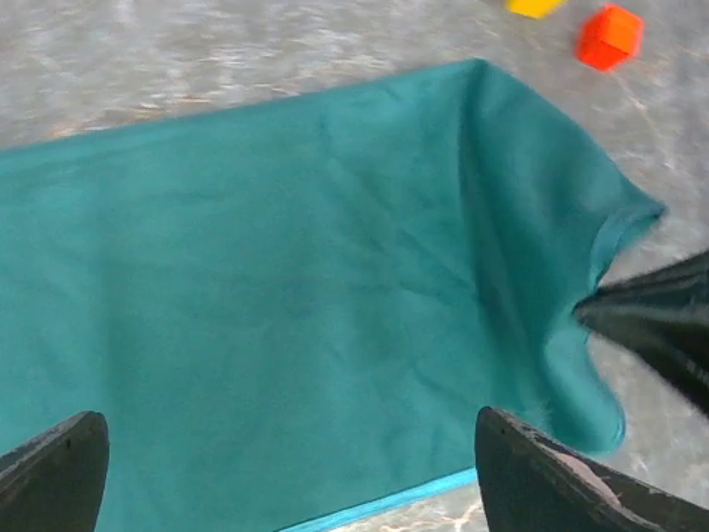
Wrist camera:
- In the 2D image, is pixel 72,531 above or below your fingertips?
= below
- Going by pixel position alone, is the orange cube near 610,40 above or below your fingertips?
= above
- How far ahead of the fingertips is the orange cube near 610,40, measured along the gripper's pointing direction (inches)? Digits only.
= 12
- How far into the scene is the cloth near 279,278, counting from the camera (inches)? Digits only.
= 14
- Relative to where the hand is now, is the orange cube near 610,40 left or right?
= right
